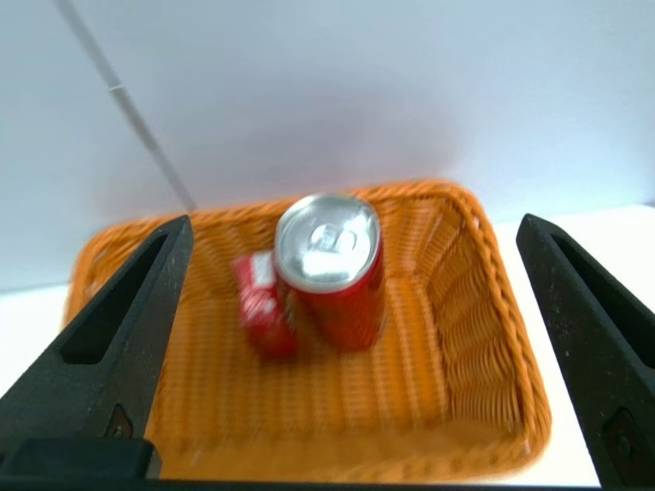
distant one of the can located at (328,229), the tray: The tray
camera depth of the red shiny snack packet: 11.9 inches
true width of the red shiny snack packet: 1.2 inches
